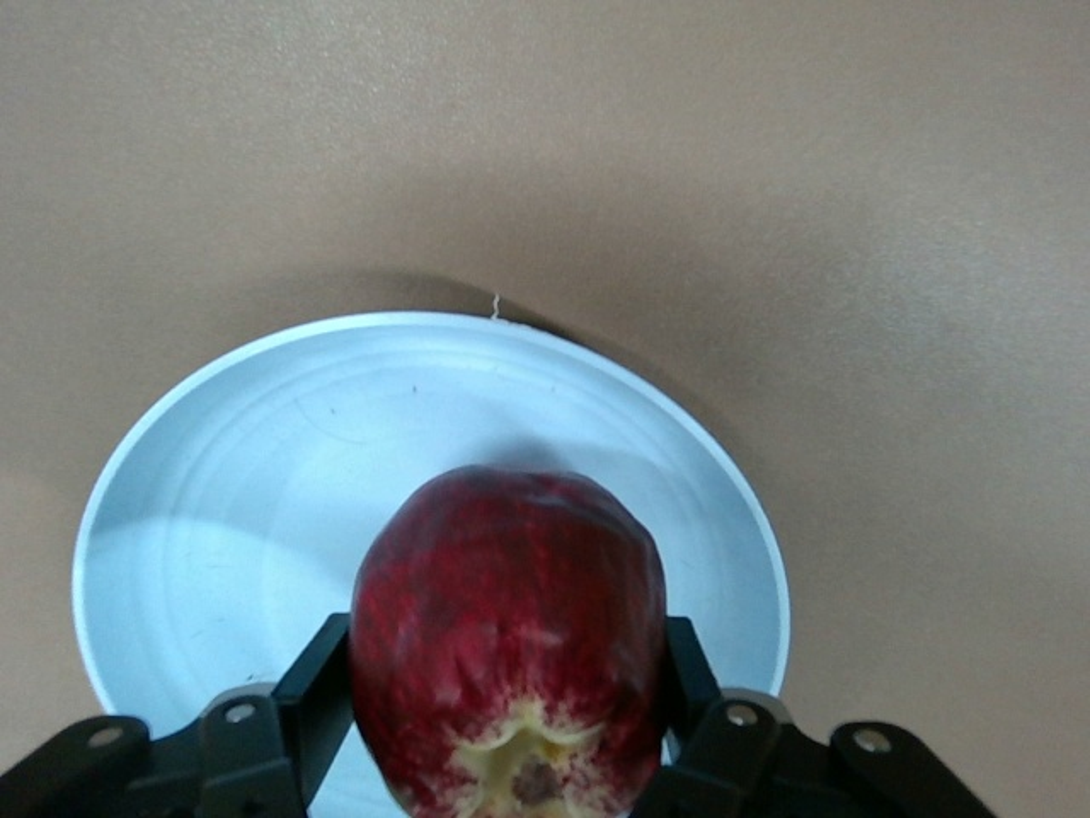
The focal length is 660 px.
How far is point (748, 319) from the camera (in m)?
0.180
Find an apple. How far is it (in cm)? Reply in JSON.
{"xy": [508, 639], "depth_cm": 11.2}
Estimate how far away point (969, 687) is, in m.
0.229
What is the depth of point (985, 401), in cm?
19.0
